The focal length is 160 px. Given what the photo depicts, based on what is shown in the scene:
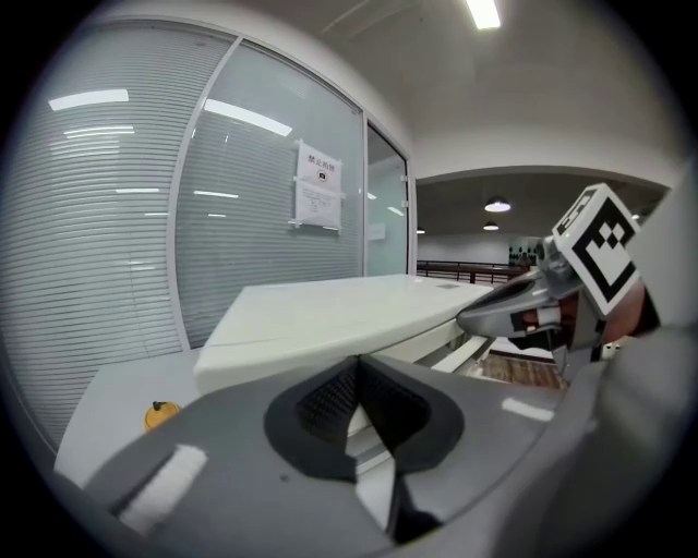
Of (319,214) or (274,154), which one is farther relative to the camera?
(319,214)

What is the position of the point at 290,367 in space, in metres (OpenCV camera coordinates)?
(-0.040, 0.062, 0.099)

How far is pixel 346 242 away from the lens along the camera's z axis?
104.2cm

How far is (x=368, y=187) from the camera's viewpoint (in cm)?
112.8

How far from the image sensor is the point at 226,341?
0.102 metres

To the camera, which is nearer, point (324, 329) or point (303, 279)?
point (324, 329)

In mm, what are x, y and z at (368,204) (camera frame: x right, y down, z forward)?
(134, -533, 1150)

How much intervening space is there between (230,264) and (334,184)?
71.6 cm

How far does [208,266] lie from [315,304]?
2.002ft

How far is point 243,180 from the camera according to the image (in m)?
0.561

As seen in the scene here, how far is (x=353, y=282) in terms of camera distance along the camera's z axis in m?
0.305

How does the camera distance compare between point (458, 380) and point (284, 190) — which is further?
point (284, 190)

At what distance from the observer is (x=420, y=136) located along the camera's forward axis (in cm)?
169.9

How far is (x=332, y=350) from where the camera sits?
0.354ft

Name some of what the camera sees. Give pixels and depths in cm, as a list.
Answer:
- oven (328, 316): 14.1 cm

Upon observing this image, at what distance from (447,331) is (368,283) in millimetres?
163

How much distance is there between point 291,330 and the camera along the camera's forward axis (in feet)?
0.393

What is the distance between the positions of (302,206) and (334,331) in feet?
2.642
